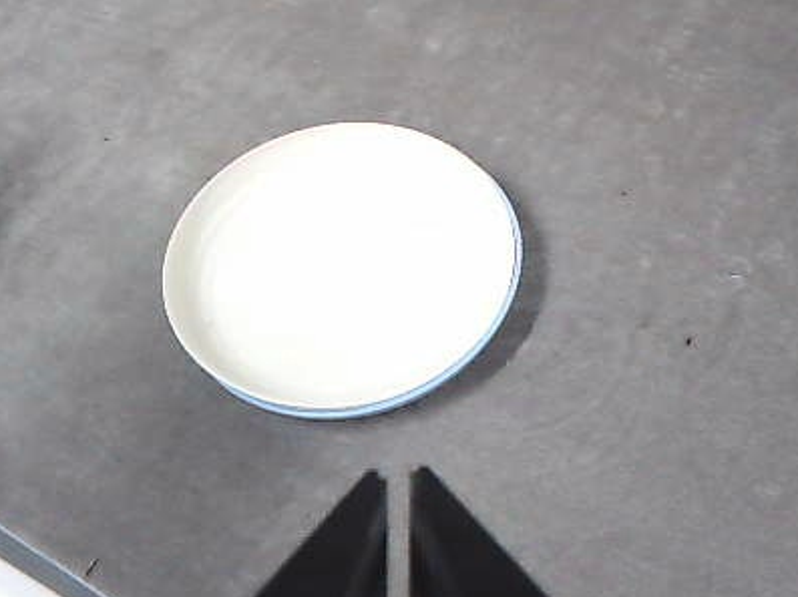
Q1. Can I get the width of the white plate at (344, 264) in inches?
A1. 8.3 in

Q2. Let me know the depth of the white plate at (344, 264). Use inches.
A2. 21.1 in

